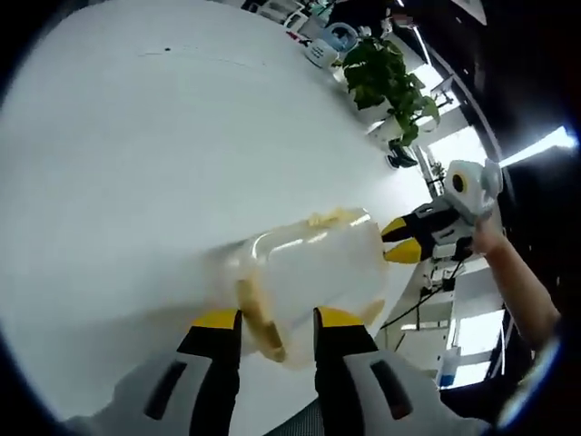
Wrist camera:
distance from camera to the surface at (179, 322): 0.127 m
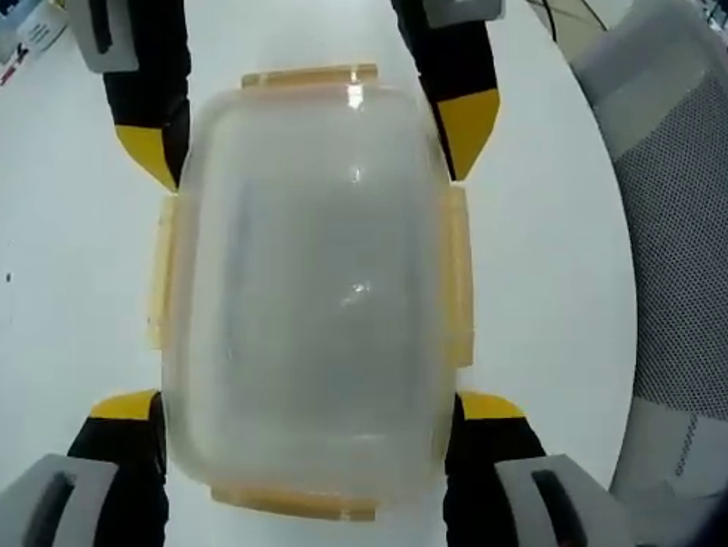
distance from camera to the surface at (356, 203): 0.132 m
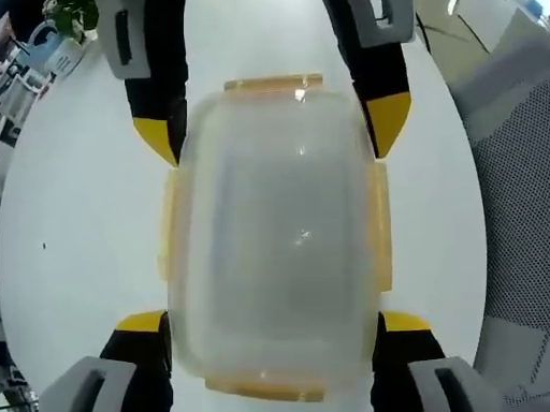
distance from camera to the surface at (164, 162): 0.214 m
